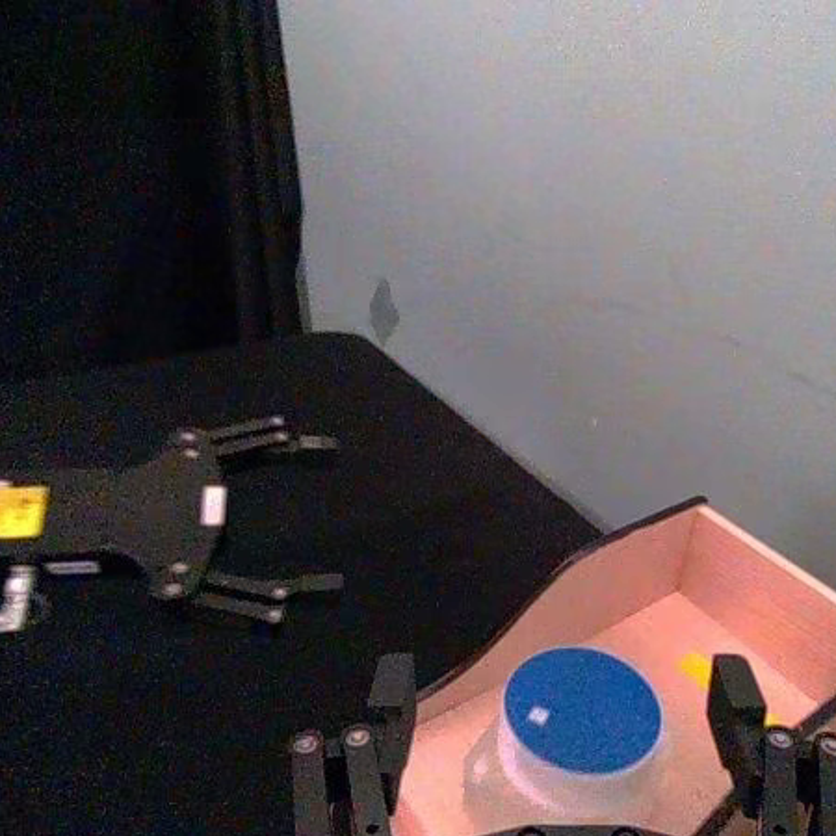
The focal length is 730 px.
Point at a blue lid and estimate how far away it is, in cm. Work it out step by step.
Pixel: (580, 706)
Edge pixels: (506, 711), (660, 711)
Size in the image = 660 − 506 = 154 px
Real size ≈ 4.9 cm
Distance = focal length × real size / size in the image = 730 × 4.9 / 154 = 23.2 cm
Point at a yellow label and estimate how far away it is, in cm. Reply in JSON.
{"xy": [15, 515], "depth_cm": 29.9}
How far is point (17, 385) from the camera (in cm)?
66.8
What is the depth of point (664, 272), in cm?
44.5
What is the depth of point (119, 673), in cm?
40.4
